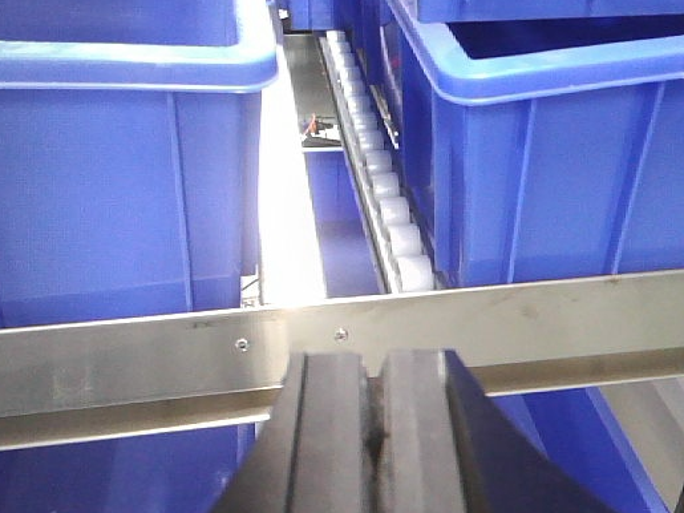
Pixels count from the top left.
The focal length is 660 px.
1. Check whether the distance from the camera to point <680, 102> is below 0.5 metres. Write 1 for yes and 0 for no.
1
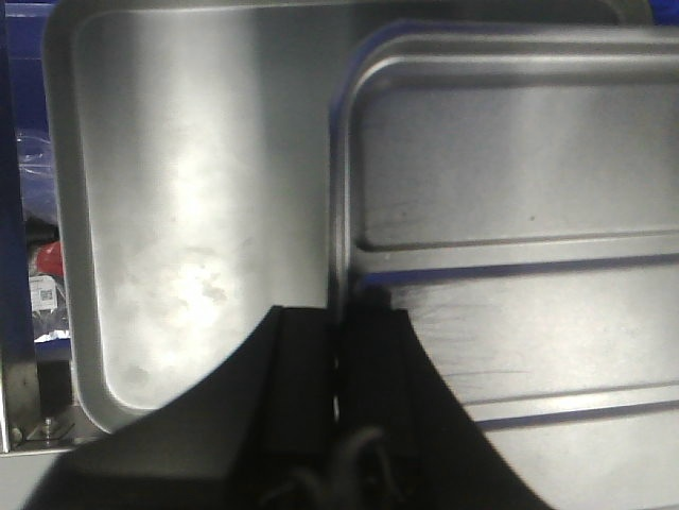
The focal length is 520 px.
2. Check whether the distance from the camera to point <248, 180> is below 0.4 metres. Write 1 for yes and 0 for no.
1
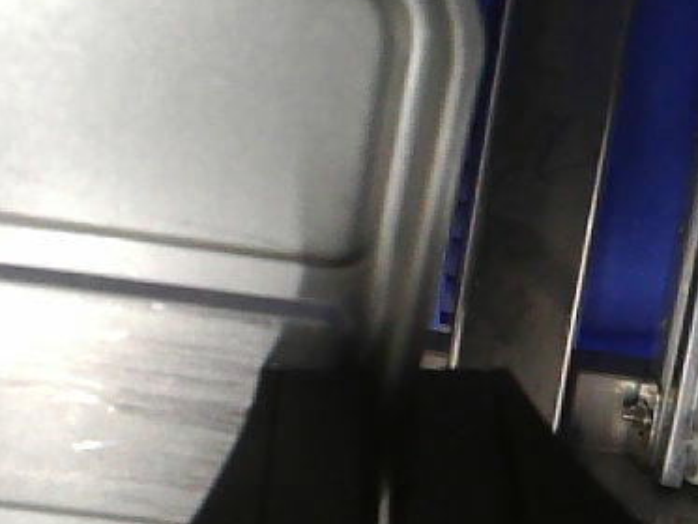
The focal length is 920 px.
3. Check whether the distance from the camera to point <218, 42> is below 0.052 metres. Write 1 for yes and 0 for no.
0
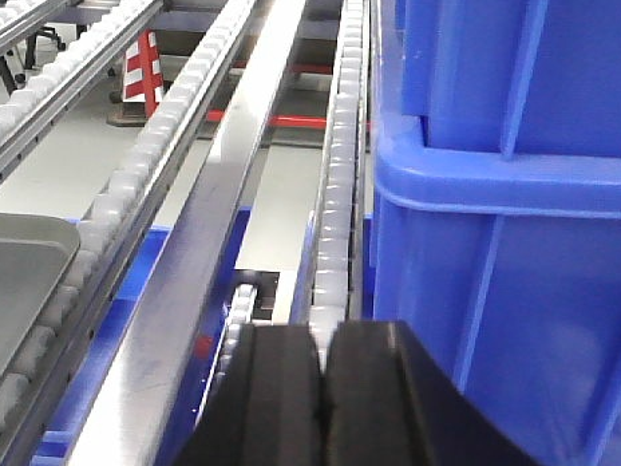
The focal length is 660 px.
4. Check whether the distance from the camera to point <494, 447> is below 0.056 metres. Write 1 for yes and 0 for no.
0
